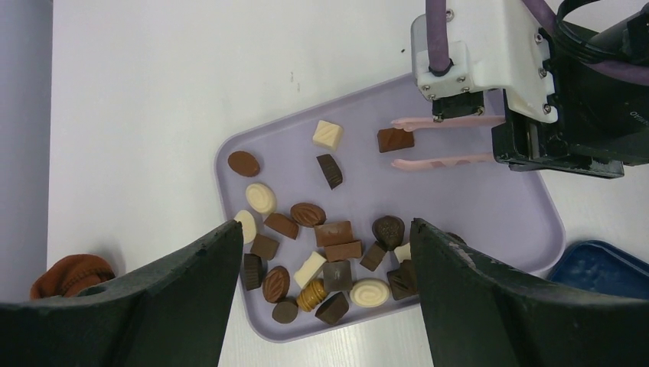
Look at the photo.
<question>How much farther forward along the tool axis is the chocolate at (327,164) than the fingertips, in metres? A rough figure will do. Number only.</question>
<answer>0.15</answer>
